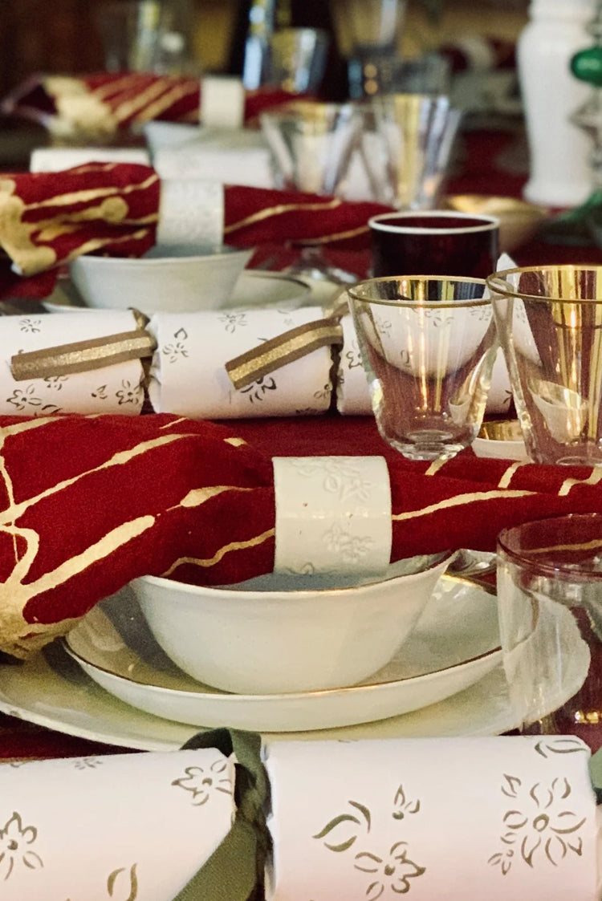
The breadth of the drinking glass at column 426, row 359 is about 0.088 m.
The embossed floral napkin ring at column 331, row 514 appears at a camera distance of 0.866 m.
The real-world distance between the white dinner plate at column 383, row 695 and the drinking glass at column 426, row 359 is approximately 0.174 m.
